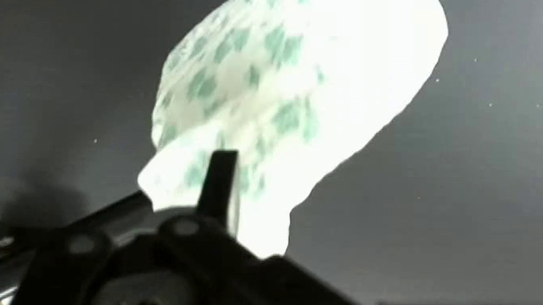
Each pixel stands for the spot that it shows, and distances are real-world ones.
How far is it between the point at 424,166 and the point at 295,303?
1.325 feet

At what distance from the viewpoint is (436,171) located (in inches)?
18.69

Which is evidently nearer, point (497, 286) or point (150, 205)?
point (150, 205)

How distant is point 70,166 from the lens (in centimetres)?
51.6

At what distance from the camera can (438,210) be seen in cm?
49.1

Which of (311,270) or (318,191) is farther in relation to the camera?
(311,270)

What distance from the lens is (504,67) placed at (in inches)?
16.85

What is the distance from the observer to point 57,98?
0.486 meters

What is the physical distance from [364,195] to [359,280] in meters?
0.089

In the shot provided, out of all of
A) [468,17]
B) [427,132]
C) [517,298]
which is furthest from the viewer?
[517,298]

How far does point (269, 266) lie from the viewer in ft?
0.320

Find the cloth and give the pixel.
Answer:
[302, 75]

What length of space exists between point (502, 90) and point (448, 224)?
0.413 feet

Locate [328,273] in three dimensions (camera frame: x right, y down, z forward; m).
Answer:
(0.052, 0.108, 0.536)

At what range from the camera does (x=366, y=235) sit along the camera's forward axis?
51.2 centimetres

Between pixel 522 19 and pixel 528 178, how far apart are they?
13.3cm

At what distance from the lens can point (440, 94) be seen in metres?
0.444

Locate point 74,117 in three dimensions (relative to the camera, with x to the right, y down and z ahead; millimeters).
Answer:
(-164, -30, 493)
